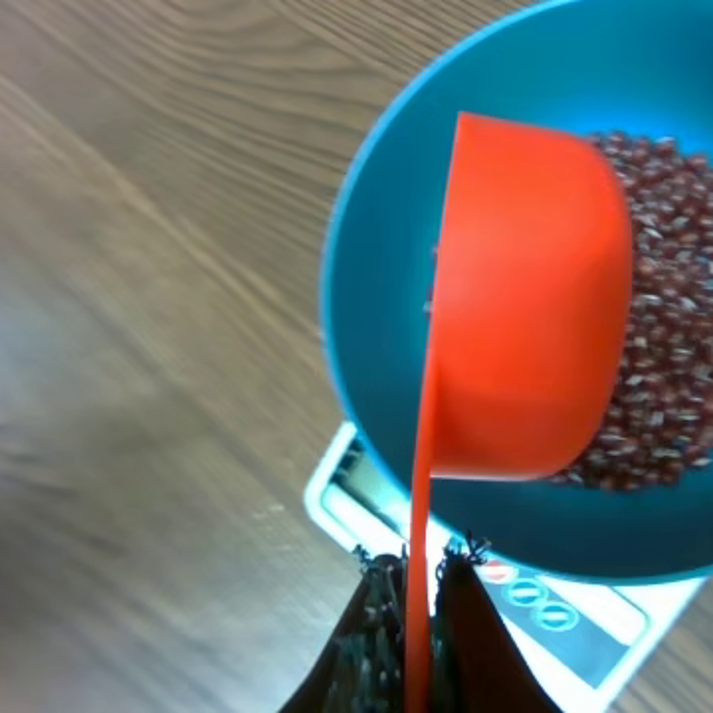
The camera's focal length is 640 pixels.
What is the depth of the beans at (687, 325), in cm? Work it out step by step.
Actual size ≈ 11.1 cm
Endpoints: (670, 484), (705, 159)
Size in the image = √((705 - 670)² + (484 - 159)²) = 327 px
Distance = focal length · actual size / size in the image = 640 · 11.1 / 327 = 21.7 cm
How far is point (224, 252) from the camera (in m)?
0.342
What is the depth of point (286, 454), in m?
0.318
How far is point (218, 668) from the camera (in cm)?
31.9
